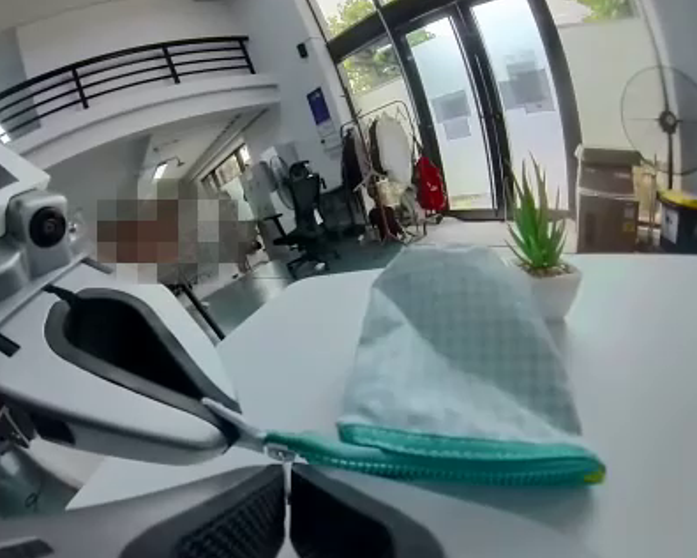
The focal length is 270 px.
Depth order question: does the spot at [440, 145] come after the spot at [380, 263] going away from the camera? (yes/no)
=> yes
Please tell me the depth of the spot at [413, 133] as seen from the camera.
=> around 3.12 meters
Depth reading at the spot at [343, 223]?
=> around 4.05 meters
